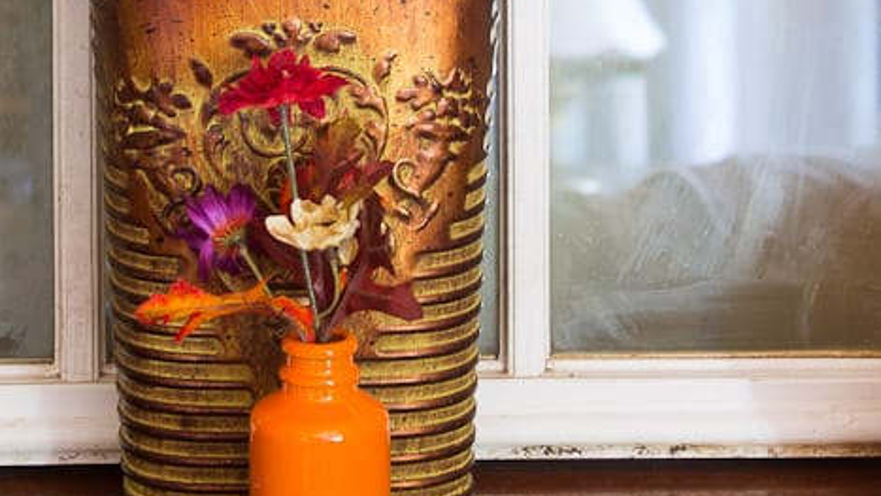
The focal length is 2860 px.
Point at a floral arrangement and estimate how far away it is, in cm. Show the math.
Location: (289, 206)
Edges: (266, 315), (323, 40)
Size in the image = √((323 - 266)² + (315 - 40)²) = 281 px
Actual size ≈ 12.5 cm
Depth = focal length · actual size / size in the image = 2860 · 12.5 / 281 = 127.2 cm
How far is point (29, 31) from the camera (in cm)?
146.8
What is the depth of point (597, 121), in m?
1.474
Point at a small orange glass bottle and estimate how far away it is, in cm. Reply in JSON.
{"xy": [321, 491], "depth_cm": 124.0}
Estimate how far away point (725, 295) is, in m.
1.477
